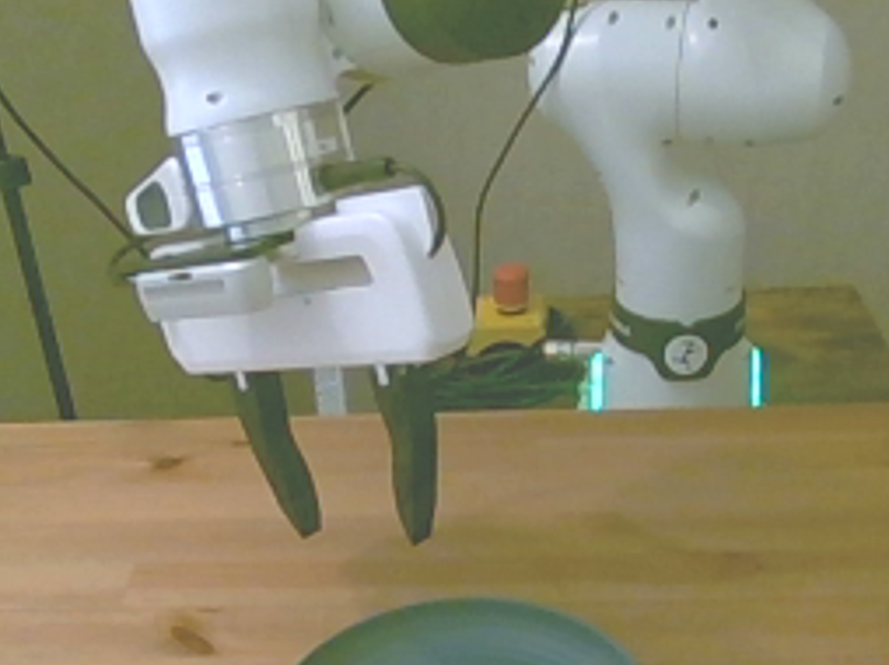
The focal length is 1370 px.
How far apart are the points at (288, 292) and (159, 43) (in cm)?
12.9
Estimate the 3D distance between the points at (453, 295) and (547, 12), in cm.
13.8
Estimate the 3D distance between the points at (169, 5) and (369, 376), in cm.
19.3
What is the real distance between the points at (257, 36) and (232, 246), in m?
0.101
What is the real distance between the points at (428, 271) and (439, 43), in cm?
10.7
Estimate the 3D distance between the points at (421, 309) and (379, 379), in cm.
5.7
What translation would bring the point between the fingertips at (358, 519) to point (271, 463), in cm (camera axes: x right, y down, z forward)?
-4.9, -3.1, 1.1
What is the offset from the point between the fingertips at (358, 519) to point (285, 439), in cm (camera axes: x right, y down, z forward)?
-4.1, -4.4, 1.0
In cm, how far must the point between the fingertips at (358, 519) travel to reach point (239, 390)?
9.7
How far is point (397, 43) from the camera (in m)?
0.657
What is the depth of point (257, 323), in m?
0.707
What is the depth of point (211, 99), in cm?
63.5
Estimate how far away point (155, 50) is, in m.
0.639
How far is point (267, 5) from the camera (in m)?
0.626
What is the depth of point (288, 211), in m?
0.650
